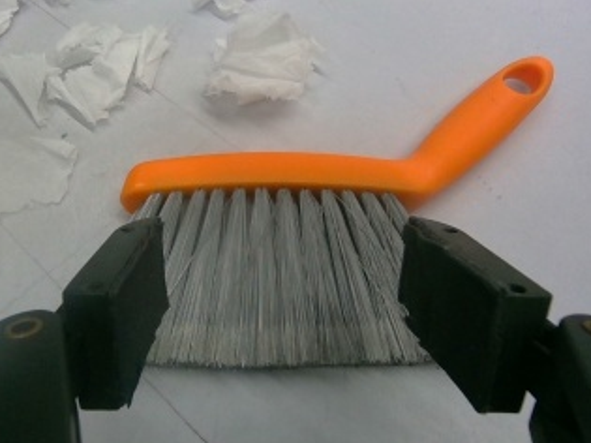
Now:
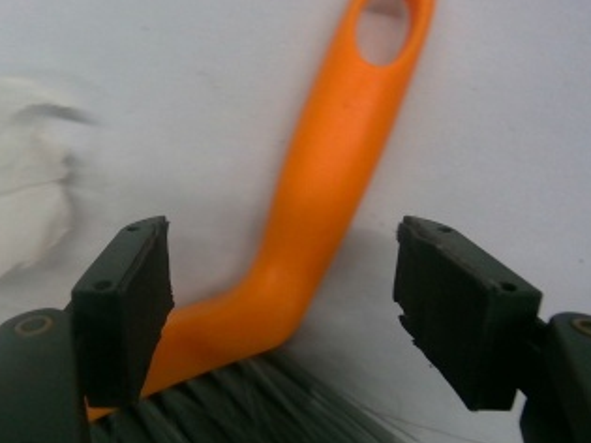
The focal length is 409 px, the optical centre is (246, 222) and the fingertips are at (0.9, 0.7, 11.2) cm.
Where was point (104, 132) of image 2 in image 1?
[329, 82]
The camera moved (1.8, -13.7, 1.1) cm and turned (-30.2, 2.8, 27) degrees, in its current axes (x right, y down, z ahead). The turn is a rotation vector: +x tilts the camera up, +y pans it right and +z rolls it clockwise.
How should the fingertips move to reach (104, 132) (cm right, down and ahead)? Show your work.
Match in image 1: (329, 82)
Lens distortion: small
Corrected for the turn = (329, 82) rotated by (30.2, -2.8, -27) degrees = (170, -273)
Shift in y = -273 − 132 = -405 px
Pixels from centre = -273 − 222 = -495 px
Depth = (focal length × move down − pixels from centre × move ahead) / shift = (409 × (-13.7) − (-495) × 1.1) / (-405) = (-5603.3 − (-544.5)) / (-405) = -5058.8 / (-405) = 12.5 cm
Right of the camera = (x − centre x) × depth / focal length = (104 − 246) × 12.5 / 409 = -4.3 cm
Down from the camera = (y − centre y) × depth / focal length = (132 − 222) × 12.5 / 409 = -2.8 cm
From the fingertips = (right, down, depth) − fingertips = (-4.3, -2.8, 12.5) − (0.9, 0.7, 11.2) = (-5.2, -3.5, 1.3) cm
Between the fingers? no
